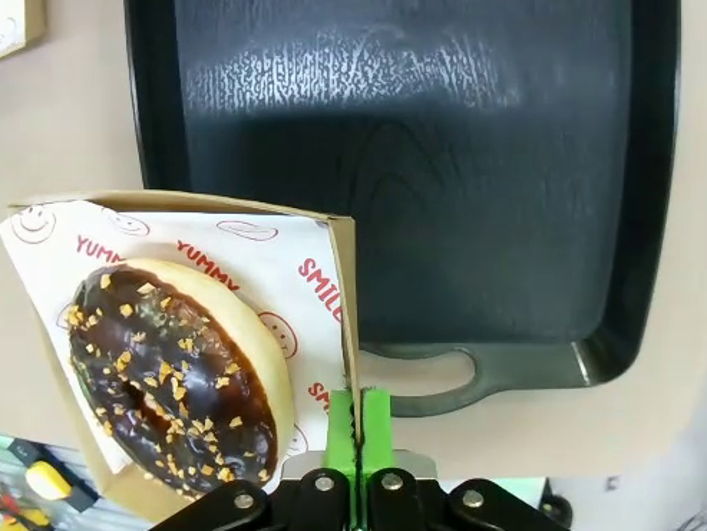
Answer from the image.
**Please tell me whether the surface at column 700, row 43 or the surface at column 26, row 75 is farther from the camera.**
The surface at column 26, row 75.

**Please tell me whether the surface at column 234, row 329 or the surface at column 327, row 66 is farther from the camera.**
The surface at column 327, row 66.

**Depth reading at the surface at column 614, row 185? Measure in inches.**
10.7 in.

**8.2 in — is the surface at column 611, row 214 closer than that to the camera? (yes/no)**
No.

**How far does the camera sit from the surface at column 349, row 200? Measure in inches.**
11.4 in.

